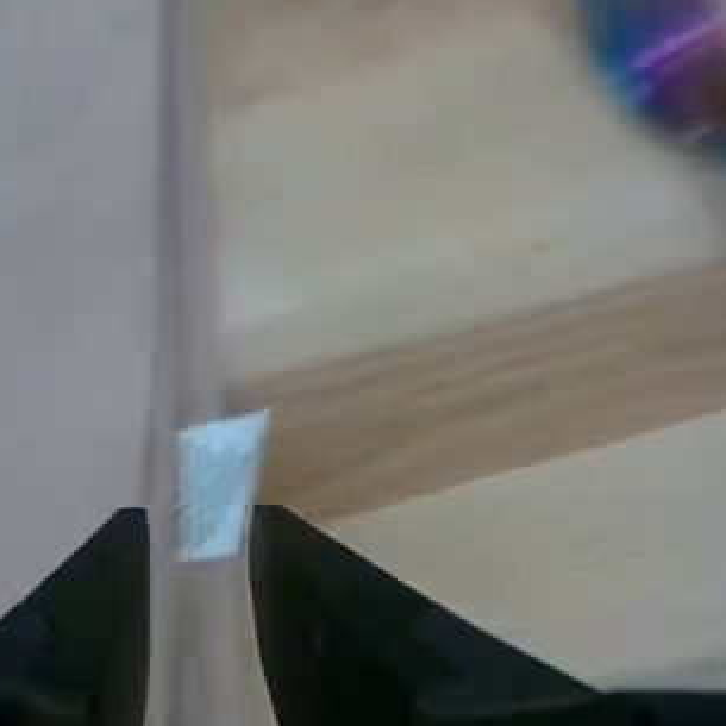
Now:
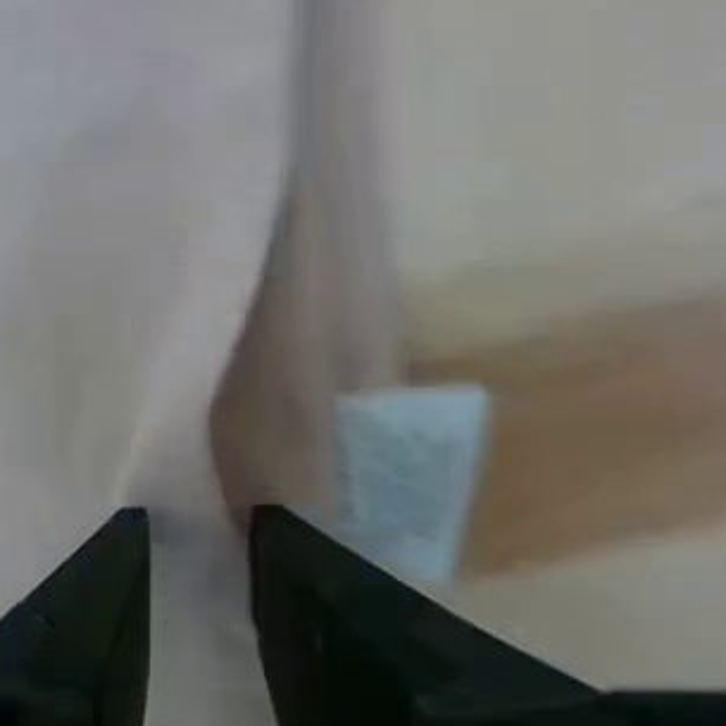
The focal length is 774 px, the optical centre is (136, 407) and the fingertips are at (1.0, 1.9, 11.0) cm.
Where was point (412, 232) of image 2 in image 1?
[227, 302]
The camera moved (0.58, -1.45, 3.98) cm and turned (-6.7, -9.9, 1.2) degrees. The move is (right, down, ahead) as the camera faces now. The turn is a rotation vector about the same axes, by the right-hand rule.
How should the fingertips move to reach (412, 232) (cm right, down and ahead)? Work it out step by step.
In image 1: (227, 302)
Lens distortion: small
With the camera's turn undone = (227, 302) rotated by (6.7, 9.9, -1.2) degrees = (368, 199)
Disparity in x = 368 - 412 = -44 px
Pixels from centre = 368 - 136 = 232 px
Depth = (focal length × move right - pixels from centre × move ahead) / disparity = (774 × 0.58 - 232 × 3.98) / (-44) = (448.92 - 923.36) / (-44) = -474.44 / (-44) = 10.8 cm
Right of the camera = (x - centre x) × depth / focal length = (412 - 136) × 10.8 / 774 = 3.9 cm
Down from the camera = (y - centre y) × depth / focal length = (232 - 407) × 10.8 / 774 = -2.4 cm
Offset = (right, down, depth) - fingertips = (3.9, -2.4, 10.8) - (1.0, 1.9, 11.0) = (2.9, -4.3, -0.2) cm
Would the fingertips close on that exact spot? no
